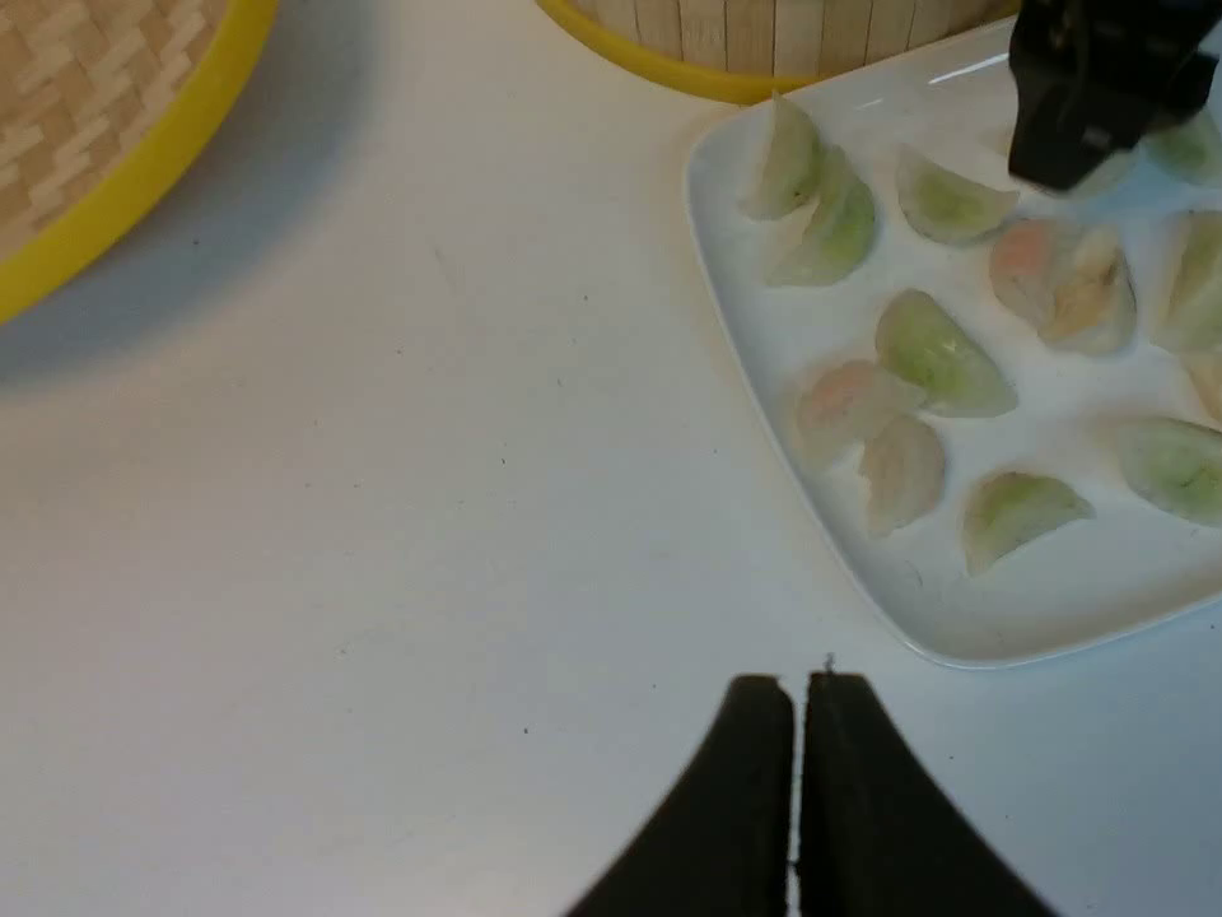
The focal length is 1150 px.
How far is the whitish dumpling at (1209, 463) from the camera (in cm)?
39.2
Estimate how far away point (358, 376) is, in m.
0.41
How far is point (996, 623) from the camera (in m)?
0.38
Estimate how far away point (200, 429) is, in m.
0.40
